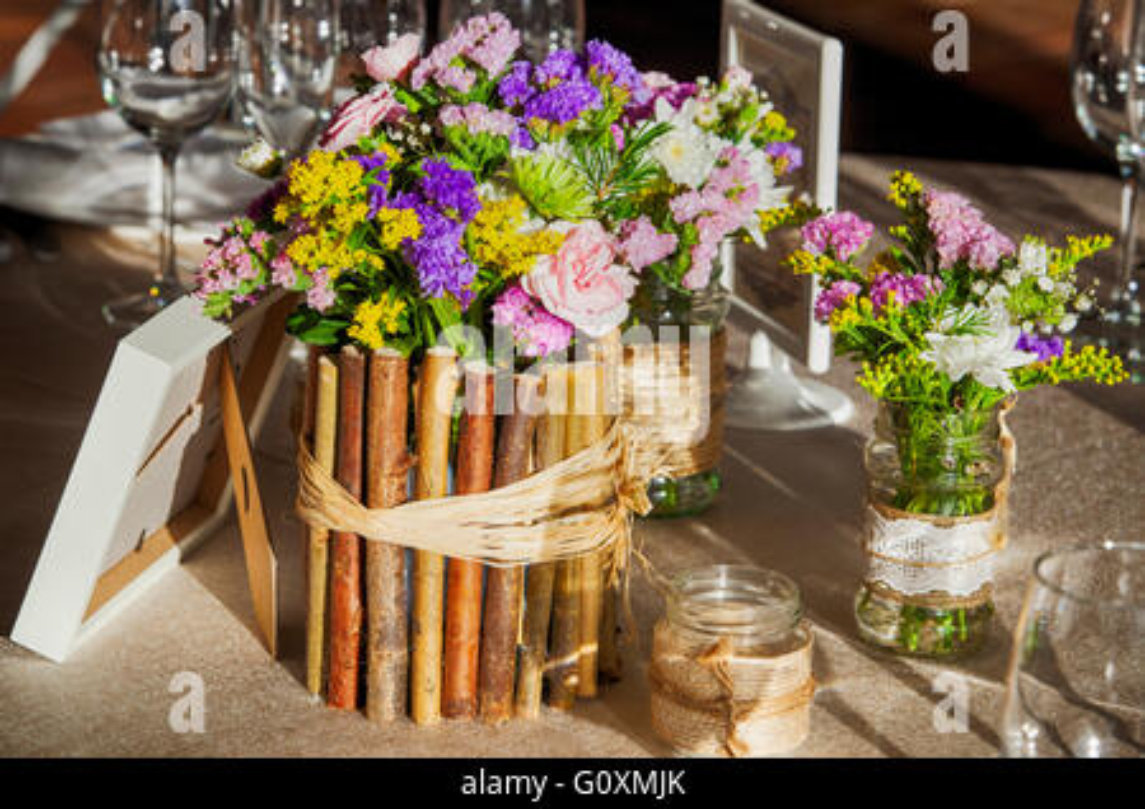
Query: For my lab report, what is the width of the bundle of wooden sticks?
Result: Approximately 14cm
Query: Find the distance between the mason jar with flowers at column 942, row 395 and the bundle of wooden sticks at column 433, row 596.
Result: Approximately 27cm
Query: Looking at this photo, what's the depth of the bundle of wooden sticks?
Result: Approximately 134cm
